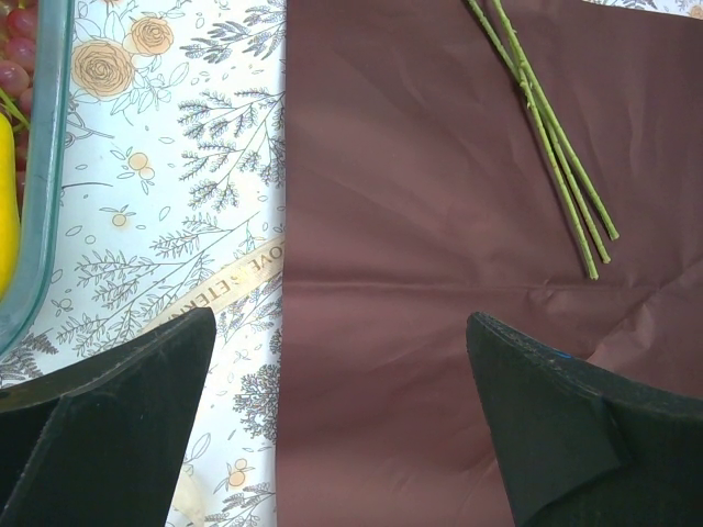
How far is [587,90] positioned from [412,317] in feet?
0.882

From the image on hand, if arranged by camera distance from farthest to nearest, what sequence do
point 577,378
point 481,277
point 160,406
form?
point 481,277 > point 160,406 > point 577,378

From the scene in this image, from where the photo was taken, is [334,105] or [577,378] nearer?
[577,378]

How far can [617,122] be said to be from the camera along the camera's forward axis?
0.403 m

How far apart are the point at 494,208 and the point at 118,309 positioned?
304mm

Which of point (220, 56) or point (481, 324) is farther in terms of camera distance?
point (220, 56)

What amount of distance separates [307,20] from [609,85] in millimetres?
288

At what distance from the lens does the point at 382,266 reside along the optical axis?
13.34 inches

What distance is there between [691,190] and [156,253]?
19.82 inches

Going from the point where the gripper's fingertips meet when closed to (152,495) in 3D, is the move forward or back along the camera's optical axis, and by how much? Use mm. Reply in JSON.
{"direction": "back", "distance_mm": 47}

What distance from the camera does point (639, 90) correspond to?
410mm

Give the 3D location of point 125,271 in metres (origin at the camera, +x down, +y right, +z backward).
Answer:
(0.003, -0.148, -0.292)

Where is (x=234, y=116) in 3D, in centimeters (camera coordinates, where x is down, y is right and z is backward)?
(-10.9, -7.8, -31.1)

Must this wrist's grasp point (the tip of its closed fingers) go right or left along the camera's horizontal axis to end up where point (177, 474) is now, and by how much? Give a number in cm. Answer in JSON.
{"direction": "left", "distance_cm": 4.5}

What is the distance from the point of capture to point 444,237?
0.354 metres

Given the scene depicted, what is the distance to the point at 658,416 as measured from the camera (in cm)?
6.0

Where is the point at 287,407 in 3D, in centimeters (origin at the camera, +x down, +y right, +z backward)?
(10.4, -4.1, -31.7)

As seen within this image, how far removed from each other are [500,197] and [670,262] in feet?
0.676

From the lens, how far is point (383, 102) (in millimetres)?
340

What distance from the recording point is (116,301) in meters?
0.291

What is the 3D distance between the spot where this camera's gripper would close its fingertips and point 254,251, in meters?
0.180

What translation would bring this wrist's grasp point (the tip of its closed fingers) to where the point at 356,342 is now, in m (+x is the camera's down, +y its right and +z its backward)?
(0.039, 0.012, -0.183)

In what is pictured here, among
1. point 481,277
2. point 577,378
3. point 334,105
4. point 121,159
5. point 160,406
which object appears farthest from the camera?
point 481,277

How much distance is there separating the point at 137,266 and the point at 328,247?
0.442ft

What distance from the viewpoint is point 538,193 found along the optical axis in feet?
1.247

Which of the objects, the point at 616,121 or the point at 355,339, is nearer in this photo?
the point at 355,339

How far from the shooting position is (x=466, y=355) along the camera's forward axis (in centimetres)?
36.0
